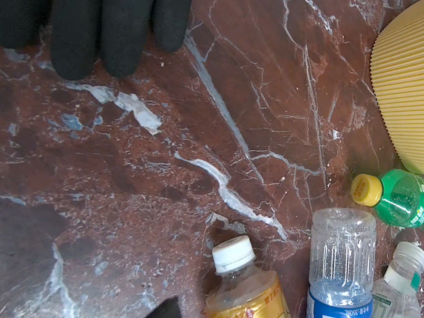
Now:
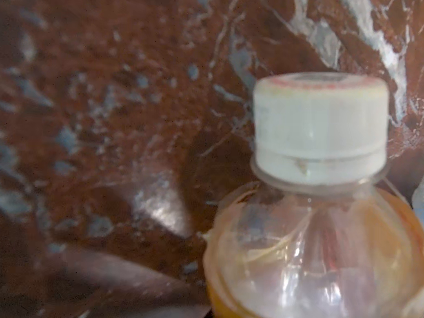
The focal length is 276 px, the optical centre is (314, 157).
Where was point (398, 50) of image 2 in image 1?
[270, 216]
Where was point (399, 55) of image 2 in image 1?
[272, 217]
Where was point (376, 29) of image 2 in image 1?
[257, 214]
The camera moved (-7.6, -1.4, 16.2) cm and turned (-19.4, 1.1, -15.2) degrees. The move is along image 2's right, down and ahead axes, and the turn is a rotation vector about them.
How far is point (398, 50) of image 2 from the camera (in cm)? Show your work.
Same point in image 1: (270, 216)
Lens distortion: small, but non-square pixels can throw off triangulation
Depth ≈ 9.8 cm
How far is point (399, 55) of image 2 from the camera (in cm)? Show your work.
Same point in image 1: (272, 217)
Lens distortion: small, but non-square pixels can throw off triangulation
Depth ≈ 10.0 cm
